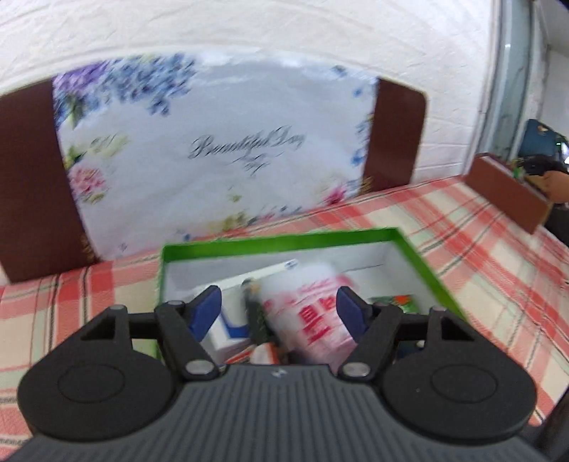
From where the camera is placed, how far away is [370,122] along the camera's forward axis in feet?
1.429

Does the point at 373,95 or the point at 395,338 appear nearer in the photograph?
the point at 395,338

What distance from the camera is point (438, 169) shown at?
2.349 feet

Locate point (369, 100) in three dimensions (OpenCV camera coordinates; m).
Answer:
(0.162, -0.225, 0.409)

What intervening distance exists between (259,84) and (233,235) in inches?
8.69

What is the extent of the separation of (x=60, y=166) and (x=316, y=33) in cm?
38.7

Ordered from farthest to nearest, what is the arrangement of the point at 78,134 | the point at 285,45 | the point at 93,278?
the point at 285,45 > the point at 93,278 > the point at 78,134

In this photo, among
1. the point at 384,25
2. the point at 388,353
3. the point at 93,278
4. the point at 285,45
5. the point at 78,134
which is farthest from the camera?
the point at 384,25

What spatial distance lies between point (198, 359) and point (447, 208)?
2.015 feet

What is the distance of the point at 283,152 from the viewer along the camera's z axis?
37.7 cm

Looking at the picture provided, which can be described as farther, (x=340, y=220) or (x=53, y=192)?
(x=340, y=220)

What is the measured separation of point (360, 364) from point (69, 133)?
0.321 meters

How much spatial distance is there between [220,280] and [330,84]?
12.47 inches

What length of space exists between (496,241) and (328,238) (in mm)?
448

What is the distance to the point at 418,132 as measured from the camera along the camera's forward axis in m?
0.529

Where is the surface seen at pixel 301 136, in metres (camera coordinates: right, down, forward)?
(0.035, -0.138, 0.377)

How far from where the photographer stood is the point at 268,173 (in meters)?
0.384

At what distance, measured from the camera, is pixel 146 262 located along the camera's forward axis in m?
0.317

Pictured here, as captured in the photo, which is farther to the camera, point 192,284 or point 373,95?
point 373,95

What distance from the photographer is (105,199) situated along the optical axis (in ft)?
0.898

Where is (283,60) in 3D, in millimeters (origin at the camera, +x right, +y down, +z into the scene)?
(8, -224, 304)

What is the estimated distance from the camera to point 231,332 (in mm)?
212

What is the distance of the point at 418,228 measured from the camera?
17.31 inches
